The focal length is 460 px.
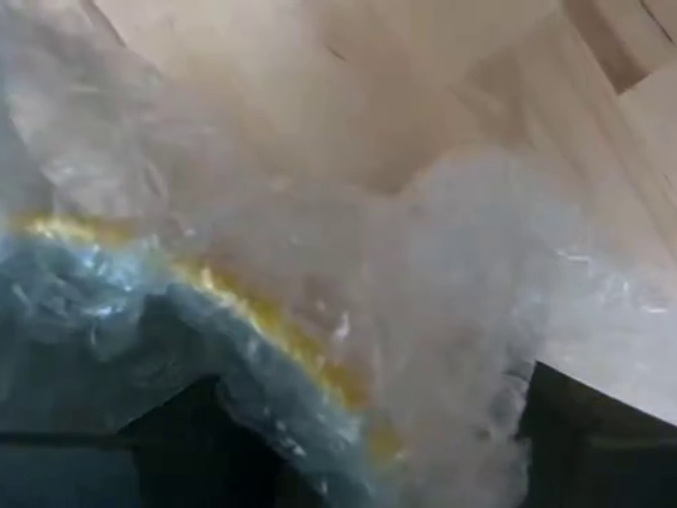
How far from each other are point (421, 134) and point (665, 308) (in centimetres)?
8.4

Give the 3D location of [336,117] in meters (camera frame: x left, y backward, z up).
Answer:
(0.001, -0.118, 0.035)

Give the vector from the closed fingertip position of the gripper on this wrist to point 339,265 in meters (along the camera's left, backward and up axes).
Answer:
(0.006, -0.004, 0.016)

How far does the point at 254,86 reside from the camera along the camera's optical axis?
0.117 metres

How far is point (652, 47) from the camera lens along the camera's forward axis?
0.404 feet

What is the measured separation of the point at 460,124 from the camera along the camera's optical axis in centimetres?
12.1

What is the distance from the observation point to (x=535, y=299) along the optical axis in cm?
12.0

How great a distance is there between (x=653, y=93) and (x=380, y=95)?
0.242ft

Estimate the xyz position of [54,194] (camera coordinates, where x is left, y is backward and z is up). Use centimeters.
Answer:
(7.0, -10.9, 1.5)

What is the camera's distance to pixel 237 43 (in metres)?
0.116

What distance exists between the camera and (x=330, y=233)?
115 mm

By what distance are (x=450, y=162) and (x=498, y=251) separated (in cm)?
2.6

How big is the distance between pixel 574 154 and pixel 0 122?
147 millimetres

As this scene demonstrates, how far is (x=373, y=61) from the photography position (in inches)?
4.66

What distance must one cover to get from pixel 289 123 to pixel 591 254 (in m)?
0.087

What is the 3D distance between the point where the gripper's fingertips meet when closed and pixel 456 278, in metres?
0.027

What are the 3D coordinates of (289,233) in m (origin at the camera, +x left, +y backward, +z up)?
(0.012, -0.114, 0.005)

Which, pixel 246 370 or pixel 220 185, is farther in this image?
pixel 220 185

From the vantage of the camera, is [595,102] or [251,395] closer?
[251,395]

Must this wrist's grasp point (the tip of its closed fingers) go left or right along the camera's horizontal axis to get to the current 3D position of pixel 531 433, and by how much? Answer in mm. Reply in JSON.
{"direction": "right", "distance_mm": 22}

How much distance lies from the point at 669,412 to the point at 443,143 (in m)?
0.101

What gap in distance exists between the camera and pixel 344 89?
0.388 feet

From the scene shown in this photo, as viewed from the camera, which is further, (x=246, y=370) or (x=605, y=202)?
(x=605, y=202)

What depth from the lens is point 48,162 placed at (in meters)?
0.109
